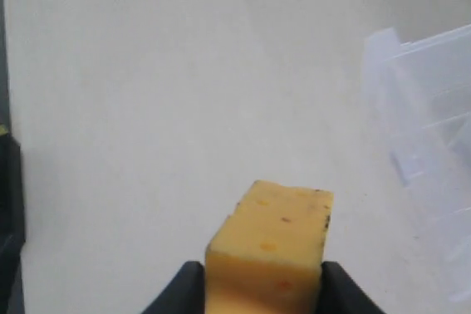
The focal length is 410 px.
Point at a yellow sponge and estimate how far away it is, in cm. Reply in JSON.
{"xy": [272, 237], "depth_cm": 11.9}
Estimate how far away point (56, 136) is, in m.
0.459
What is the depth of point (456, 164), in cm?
44.9
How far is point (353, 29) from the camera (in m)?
0.548
